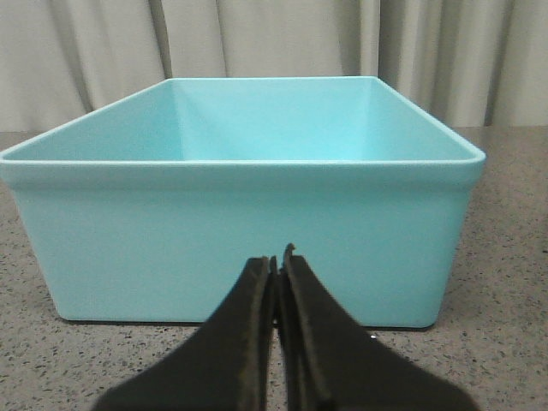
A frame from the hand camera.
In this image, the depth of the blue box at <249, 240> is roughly 0.212 m.
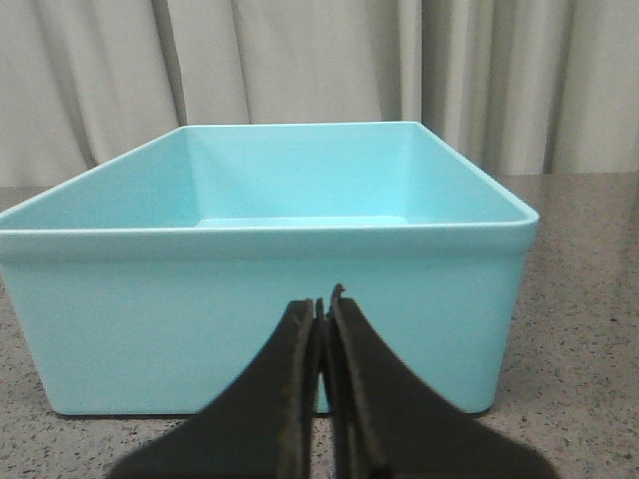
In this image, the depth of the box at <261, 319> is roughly 0.216 m.
